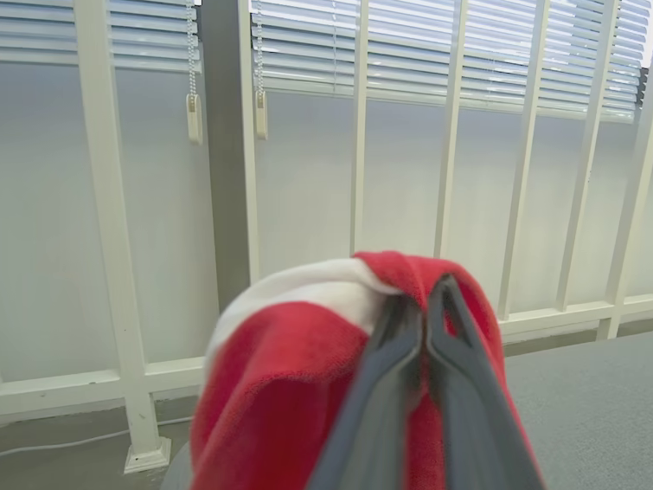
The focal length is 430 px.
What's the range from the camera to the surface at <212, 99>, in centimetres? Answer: 79.8 cm
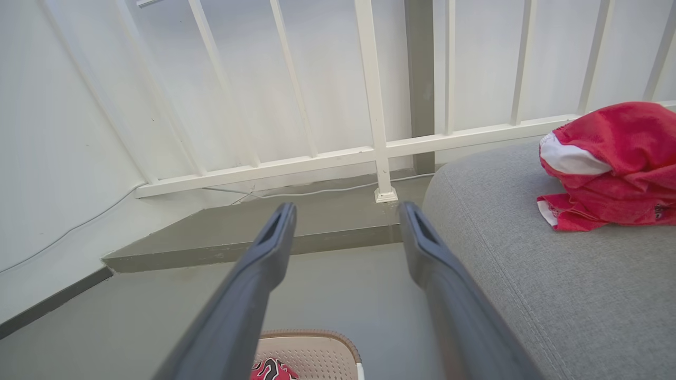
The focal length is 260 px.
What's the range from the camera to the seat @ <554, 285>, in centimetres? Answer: 23.1 cm
